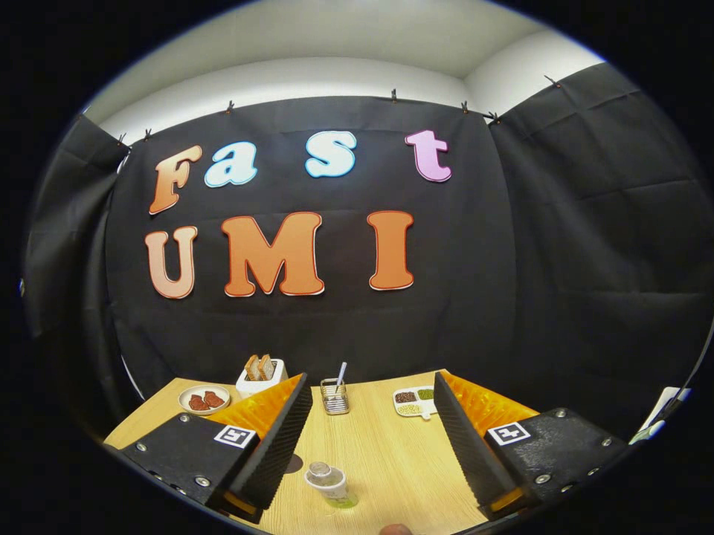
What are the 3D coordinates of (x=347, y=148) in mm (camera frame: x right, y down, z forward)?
(-41, -494, 788)

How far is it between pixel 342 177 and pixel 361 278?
1.311ft

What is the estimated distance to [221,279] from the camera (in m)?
0.75

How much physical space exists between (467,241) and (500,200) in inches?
10.76

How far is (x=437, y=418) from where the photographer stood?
1.595ft

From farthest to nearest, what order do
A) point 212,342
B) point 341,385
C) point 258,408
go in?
point 212,342 > point 341,385 > point 258,408

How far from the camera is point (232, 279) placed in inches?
29.57

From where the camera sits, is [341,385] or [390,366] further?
[390,366]

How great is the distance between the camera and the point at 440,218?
0.81m

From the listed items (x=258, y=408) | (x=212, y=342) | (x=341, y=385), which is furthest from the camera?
(x=212, y=342)

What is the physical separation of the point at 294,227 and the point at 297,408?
0.71 meters

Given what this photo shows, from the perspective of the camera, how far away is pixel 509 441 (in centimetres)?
5.0

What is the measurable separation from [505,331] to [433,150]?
2.827ft

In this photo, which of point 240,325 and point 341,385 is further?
point 240,325

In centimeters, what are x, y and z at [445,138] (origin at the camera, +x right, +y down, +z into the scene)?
(34.7, -61.2, 82.0)

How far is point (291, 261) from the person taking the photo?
759 millimetres

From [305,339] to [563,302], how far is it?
2.962 feet

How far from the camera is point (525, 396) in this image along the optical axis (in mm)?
673

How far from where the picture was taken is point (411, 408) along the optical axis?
0.54m

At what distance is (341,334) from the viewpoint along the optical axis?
2.519 feet

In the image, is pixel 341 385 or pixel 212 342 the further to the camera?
pixel 212 342

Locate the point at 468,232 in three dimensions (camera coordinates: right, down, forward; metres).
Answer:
(0.398, -0.147, 0.808)

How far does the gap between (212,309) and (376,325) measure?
0.58m
